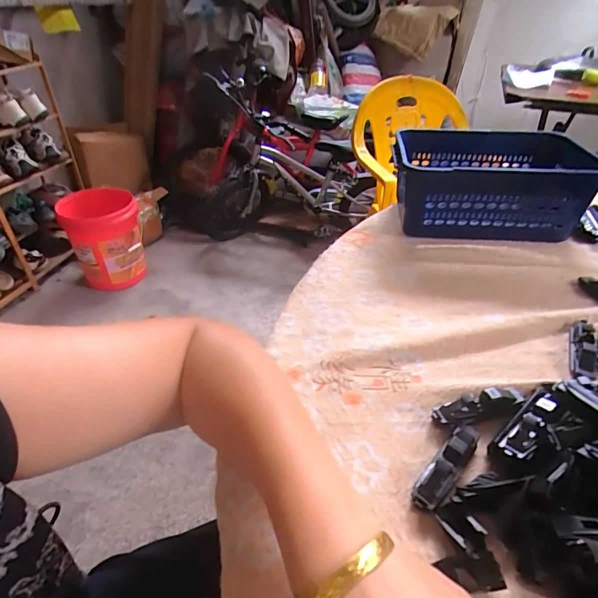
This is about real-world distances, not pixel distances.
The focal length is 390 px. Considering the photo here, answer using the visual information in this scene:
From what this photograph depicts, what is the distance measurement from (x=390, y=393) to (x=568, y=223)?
0.38 m

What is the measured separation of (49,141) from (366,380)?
152.1 cm

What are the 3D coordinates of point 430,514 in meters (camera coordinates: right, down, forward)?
(0.085, 0.140, 0.253)

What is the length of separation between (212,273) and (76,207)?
61.8 cm

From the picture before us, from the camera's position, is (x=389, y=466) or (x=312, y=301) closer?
(x=389, y=466)

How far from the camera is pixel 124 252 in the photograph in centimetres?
149.6

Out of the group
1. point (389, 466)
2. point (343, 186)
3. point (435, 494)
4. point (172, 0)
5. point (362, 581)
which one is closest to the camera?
point (362, 581)

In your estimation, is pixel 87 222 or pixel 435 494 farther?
pixel 87 222

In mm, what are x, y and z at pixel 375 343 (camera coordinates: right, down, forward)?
(74, 43, 377)

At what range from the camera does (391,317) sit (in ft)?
1.33

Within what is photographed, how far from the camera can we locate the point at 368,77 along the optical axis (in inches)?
99.17

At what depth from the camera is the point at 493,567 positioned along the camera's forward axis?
0.735 ft

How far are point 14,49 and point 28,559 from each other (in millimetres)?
1424

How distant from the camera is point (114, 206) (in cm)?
145.9

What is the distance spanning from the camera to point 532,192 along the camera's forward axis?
492 mm

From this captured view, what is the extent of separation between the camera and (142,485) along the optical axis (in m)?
1.02

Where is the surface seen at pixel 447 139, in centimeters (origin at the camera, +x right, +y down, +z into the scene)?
(22.9, -24.6, 59.9)

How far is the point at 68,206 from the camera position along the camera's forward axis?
1.40m

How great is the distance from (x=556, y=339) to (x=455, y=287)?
0.12 metres

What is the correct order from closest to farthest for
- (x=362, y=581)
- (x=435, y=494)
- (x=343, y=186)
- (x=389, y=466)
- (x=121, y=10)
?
(x=362, y=581) < (x=435, y=494) < (x=389, y=466) < (x=121, y=10) < (x=343, y=186)

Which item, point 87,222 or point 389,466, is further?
point 87,222

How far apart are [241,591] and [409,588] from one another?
4.41 inches

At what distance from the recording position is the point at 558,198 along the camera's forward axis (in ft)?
1.61
